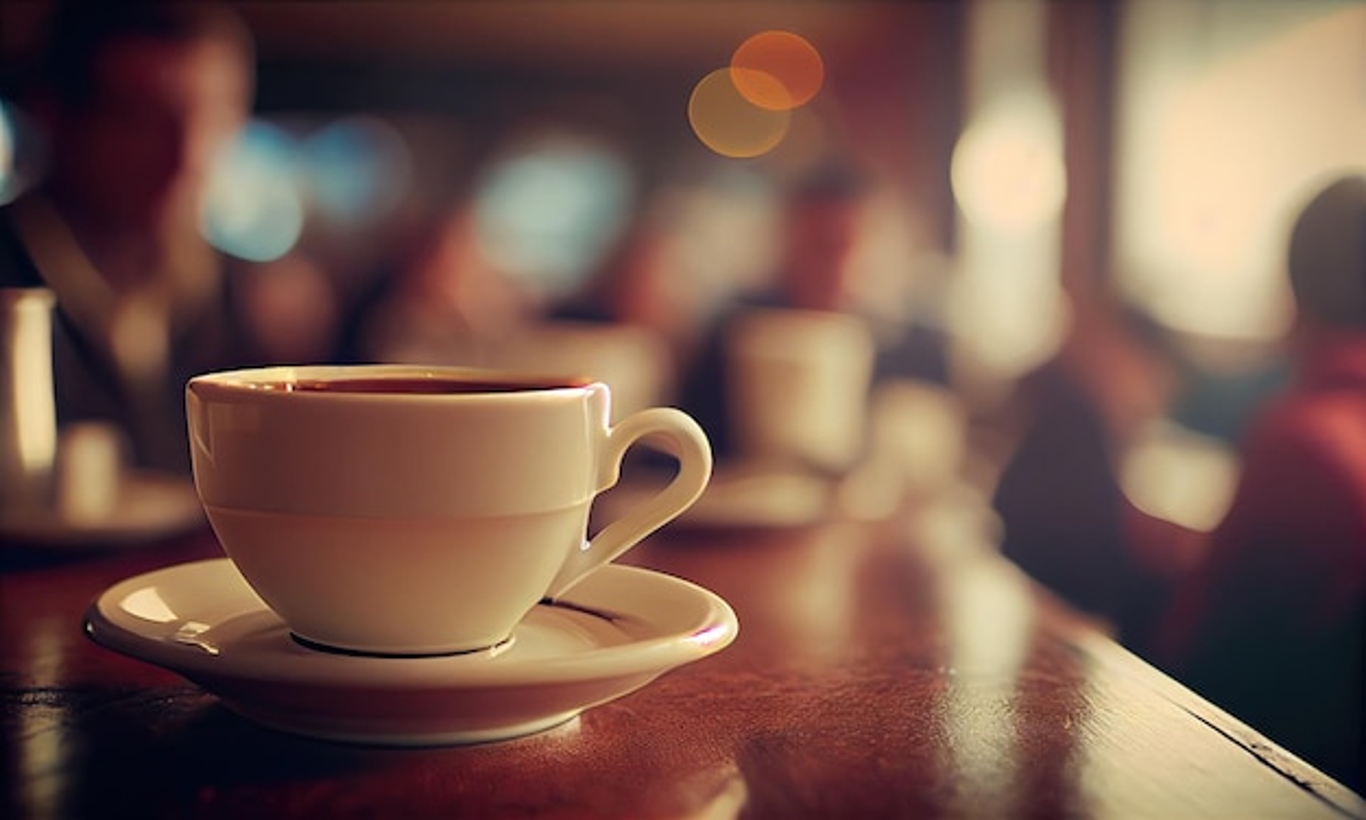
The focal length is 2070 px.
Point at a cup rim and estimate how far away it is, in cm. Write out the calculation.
Location: (308, 374)
Opposite edges: (186, 382), (596, 382)
Size in pixels = 596 - 186 = 410 px
Physical size ≈ 10.1 cm
Distance from the camera = focal length × physical size / size in pixels = 2070 × 10.1 / 410 = 51.0 cm
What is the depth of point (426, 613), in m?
0.495
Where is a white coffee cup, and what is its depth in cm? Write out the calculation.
Location: (422, 496)
Opposite edges: (199, 496), (701, 491)
Size in pixels = √((701 - 199)² + (496 - 491)²) = 502 px
Physical size ≈ 11.8 cm
Distance from the camera = focal length × physical size / size in pixels = 2070 × 11.8 / 502 = 48.7 cm
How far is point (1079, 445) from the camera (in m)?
1.471
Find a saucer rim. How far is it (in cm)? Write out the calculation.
Location: (417, 670)
Opposite edges: (90, 637), (732, 637)
Size in pixels = 732 - 90 = 642 px
Physical size ≈ 14.5 cm
Distance from the camera = focal length × physical size / size in pixels = 2070 × 14.5 / 642 = 46.8 cm
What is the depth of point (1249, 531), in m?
1.081
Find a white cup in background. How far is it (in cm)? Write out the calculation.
Location: (799, 387)
Opposite edges: (784, 310), (817, 467)
Size in pixels = √((817 - 784)² + (467 - 310)²) = 160 px
Physical size ≈ 8.7 cm
Distance from the camera = focal length × physical size / size in pixels = 2070 × 8.7 / 160 = 112.6 cm
